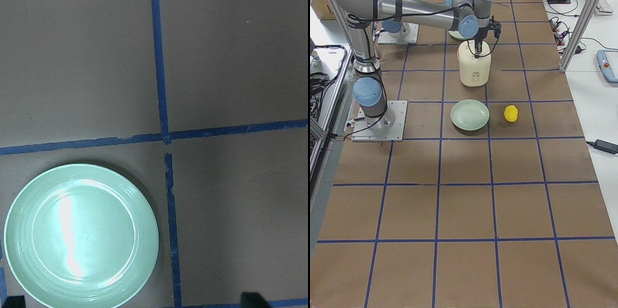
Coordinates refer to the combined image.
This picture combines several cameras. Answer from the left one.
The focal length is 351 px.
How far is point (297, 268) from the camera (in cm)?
47.8
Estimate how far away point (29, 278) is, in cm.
48.6
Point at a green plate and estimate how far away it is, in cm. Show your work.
Position in the image: (82, 239)
Endpoints: (4, 239), (158, 239)
Apparent span = 158 − 4 = 154 px
Actual span ≈ 20.9 cm
Depth = focal length × actual span / apparent span = 351 × 20.9 / 154 = 47.6 cm
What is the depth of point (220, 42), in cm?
44.7
